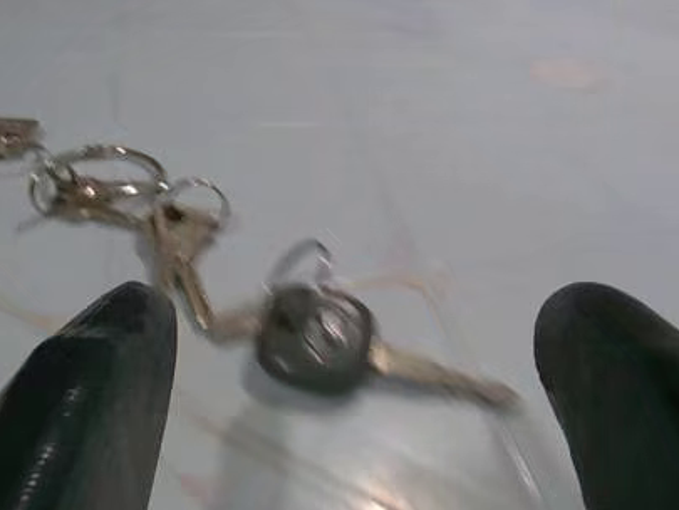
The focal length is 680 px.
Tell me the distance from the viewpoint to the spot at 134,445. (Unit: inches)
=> 3.0 inches or so.
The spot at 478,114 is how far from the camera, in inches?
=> Looks like 14.0 inches.
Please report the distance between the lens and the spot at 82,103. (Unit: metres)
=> It's 0.294 metres away.
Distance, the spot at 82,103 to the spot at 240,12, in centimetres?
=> Around 17.0 centimetres, point to point.
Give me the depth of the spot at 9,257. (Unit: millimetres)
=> Roughly 208 millimetres.
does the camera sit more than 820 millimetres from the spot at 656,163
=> Nope.
